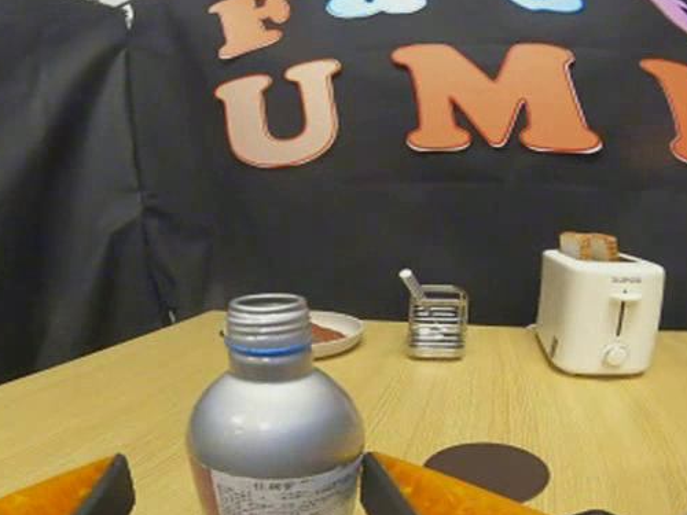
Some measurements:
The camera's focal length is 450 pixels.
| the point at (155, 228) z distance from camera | 1211 millimeters. |
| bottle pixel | (275, 453) |
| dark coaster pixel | (489, 471) |
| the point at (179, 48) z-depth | 1163 millimeters. |
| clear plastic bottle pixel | Not in the image. |
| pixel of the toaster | (599, 312) |
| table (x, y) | (32, 414) |
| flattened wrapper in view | No. |
